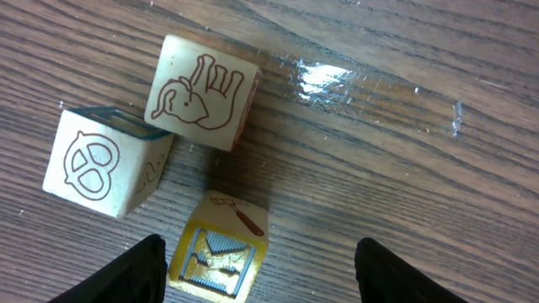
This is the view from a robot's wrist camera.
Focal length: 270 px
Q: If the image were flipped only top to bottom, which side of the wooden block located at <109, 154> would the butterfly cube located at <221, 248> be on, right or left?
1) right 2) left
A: 1) right
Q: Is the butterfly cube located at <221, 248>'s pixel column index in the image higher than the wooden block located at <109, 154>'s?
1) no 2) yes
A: 2) yes
